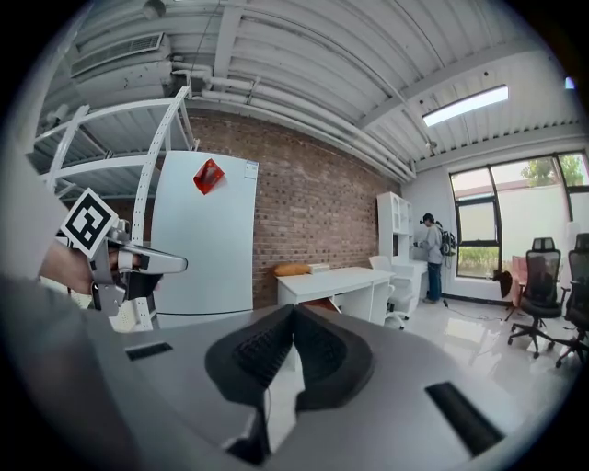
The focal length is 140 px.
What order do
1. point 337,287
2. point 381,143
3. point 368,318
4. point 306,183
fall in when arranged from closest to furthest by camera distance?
point 337,287 < point 368,318 < point 306,183 < point 381,143

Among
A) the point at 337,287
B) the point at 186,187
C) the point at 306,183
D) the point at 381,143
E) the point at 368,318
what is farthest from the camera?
the point at 381,143

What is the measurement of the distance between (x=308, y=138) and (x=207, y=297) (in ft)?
6.750

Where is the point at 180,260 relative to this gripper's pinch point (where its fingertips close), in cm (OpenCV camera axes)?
(-16.8, -1.7, 6.7)

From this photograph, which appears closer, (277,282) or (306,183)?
(277,282)

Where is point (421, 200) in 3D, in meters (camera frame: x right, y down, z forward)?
(2.737, -0.807, 2.392)

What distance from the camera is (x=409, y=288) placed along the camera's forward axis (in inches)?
62.17

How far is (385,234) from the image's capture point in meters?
2.020

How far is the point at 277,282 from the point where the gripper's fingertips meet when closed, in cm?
138.4

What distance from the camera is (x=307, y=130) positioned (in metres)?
1.587

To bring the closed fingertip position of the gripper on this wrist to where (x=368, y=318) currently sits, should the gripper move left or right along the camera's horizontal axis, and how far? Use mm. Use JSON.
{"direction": "right", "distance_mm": 775}

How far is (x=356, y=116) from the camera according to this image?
1.601 metres

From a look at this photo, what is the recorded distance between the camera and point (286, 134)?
1.514m

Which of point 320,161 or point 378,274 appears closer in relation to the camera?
point 378,274

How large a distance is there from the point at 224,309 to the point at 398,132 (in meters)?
3.178

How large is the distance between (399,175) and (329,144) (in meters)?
1.881

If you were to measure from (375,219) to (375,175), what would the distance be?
2.954ft

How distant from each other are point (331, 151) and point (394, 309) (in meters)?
2.445

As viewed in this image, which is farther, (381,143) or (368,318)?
(381,143)

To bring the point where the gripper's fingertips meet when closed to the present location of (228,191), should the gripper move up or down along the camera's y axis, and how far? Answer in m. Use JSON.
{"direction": "up", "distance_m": 0.287}

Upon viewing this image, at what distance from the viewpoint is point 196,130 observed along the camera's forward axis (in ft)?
3.466

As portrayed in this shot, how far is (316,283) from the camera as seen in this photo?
1.106 metres

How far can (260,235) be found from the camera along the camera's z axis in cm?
135.2

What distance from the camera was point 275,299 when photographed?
1.389m

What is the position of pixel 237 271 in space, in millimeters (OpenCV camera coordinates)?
(-304, 183, 682)

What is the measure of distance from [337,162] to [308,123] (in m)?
0.681

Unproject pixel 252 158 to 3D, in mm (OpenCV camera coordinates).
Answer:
(-462, -830, 1326)
